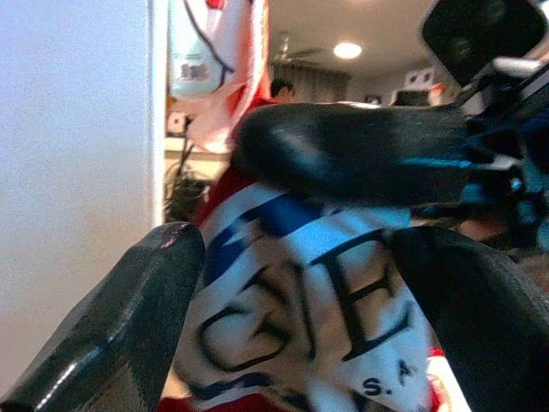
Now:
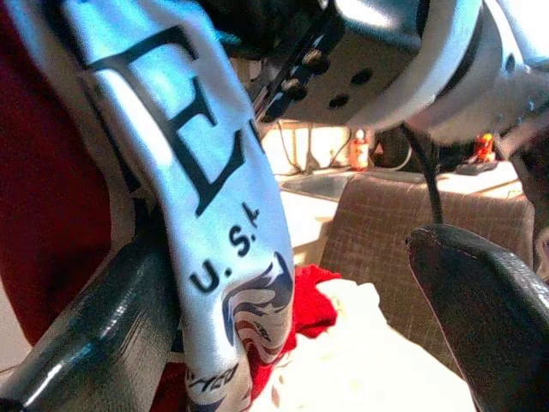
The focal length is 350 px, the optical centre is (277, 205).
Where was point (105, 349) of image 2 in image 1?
on the gripper
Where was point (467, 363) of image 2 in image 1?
on the gripper
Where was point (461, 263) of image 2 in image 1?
on the gripper
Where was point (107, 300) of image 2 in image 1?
on the gripper
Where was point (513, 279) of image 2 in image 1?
on the gripper
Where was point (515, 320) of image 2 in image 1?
on the gripper
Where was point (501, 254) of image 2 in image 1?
on the gripper
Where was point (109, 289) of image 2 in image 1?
on the gripper
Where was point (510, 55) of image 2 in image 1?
out of view
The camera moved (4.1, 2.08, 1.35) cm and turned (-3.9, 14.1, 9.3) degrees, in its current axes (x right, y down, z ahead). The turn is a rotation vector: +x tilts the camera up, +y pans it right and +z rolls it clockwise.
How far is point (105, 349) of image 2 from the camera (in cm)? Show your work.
Match in image 1: it moves with the camera, so can't triangulate
Estimated depth ≈ 5.7 cm
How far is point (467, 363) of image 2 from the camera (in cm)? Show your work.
Match in image 1: it moves with the camera, so can't triangulate
Estimated depth ≈ 7.4 cm
